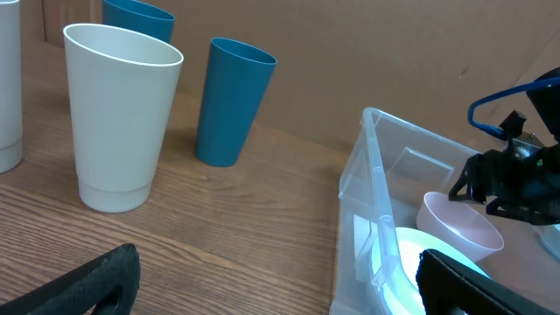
- Give me the fingertip distance to the blue cup at x=241, y=66. [inches]
- 11.2 in
